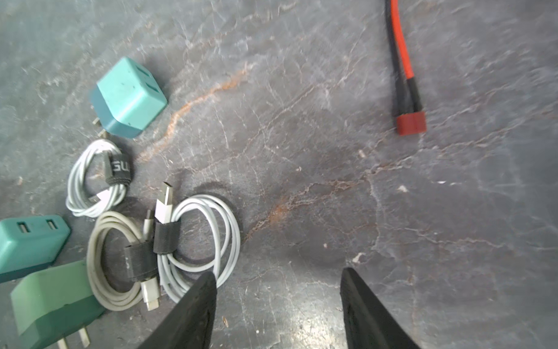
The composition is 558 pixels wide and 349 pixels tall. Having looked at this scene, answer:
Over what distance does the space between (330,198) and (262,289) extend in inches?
2.92

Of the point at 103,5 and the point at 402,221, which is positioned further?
the point at 103,5

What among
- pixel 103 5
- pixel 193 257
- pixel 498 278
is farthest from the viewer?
pixel 103 5

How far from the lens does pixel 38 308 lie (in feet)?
0.466

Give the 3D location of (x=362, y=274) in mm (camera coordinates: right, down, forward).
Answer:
(50, 56, 126)

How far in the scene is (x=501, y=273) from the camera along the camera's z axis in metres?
0.110

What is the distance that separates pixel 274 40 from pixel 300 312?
17.8 cm

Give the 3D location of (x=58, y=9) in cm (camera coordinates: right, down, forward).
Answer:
(-25.0, -17.4, 22.3)

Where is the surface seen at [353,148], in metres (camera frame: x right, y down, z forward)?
(0.048, -0.016, 0.132)

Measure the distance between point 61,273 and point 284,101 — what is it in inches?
8.53

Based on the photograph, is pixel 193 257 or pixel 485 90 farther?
pixel 193 257

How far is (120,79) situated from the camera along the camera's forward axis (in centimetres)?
15.4

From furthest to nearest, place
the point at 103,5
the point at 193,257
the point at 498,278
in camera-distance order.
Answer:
1. the point at 103,5
2. the point at 193,257
3. the point at 498,278

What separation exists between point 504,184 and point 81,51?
36.4 centimetres

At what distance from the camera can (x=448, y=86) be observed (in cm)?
12.1

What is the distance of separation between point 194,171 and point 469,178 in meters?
0.179

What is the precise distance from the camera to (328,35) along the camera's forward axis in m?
0.141

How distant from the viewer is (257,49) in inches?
6.10

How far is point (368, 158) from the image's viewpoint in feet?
0.426

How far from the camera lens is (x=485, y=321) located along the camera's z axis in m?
0.110

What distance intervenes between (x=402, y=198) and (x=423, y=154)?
1.06 inches

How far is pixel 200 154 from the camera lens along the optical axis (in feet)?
0.530
